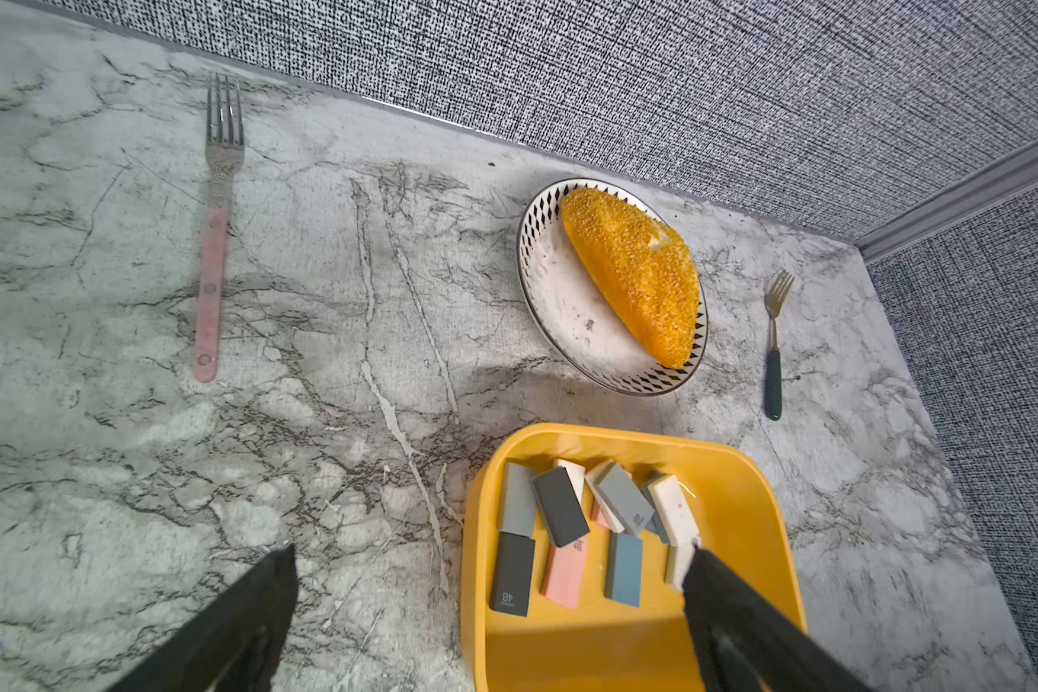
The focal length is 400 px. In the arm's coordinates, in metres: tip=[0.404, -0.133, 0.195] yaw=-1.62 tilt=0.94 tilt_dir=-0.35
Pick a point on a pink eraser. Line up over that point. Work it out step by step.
Pink eraser: at (566, 560)
Spot straight below the gripper: (373, 543)
Error right in the image ≈ 0.130 m
Error up in the image ≈ -0.012 m
Image right, in the arm's axes = (cos(yaw), sin(yaw)) = (cos(-1.62), sin(-1.62)) = (-0.049, -0.999)
Image up, in the arm's axes = (-sin(yaw), cos(yaw)) = (0.999, -0.049)
Move = error right × image right + error up × image up = 0.130 × (-0.049, -0.999) + (-0.012) × (0.999, -0.049) = (-0.018, -0.129) m
Goal = tip + move = (0.404, -0.133) + (-0.018, -0.129) = (0.386, -0.262) m
Length of the move = √((-0.018)² + (-0.129)²) = 0.130 m
Lined up before moving (within 0.02 m)? 0.130 ≥ 0.02, so no
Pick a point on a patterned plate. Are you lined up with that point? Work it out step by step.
Patterned plate: at (573, 315)
Spot straight below the gripper: (373, 543)
Error right in the image ≈ 0.156 m
Error up in the image ≈ 0.170 m
Image right, in the arm's axes = (cos(yaw), sin(yaw)) = (cos(-1.62), sin(-1.62)) = (-0.049, -0.999)
Image up, in the arm's axes = (-sin(yaw), cos(yaw)) = (0.999, -0.049)
Move = error right × image right + error up × image up = 0.156 × (-0.049, -0.999) + 0.170 × (0.999, -0.049) = (0.162, -0.164) m
Goal = tip + move = (0.404, -0.133) + (0.162, -0.164) = (0.566, -0.297) m
Length of the move = √(0.162² + (-0.164)²) = 0.231 m
Lined up (within 0.02 m)? 0.231 ≥ 0.02, so no
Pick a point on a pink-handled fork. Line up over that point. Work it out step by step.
Pink-handled fork: at (222, 125)
Spot straight below the gripper: (373, 543)
Error right in the image ≈ -0.140 m
Error up in the image ≈ 0.268 m
Image right, in the arm's axes = (cos(yaw), sin(yaw)) = (cos(-1.62), sin(-1.62)) = (-0.049, -0.999)
Image up, in the arm's axes = (-sin(yaw), cos(yaw)) = (0.999, -0.049)
Move = error right × image right + error up × image up = -0.140 × (-0.049, -0.999) + 0.268 × (0.999, -0.049) = (0.275, 0.127) m
Goal = tip + move = (0.404, -0.133) + (0.275, 0.127) = (0.679, -0.006) m
Length of the move = √(0.275² + 0.127²) = 0.303 m
Lined up before moving (within 0.02 m)? 0.303 ≥ 0.02, so no
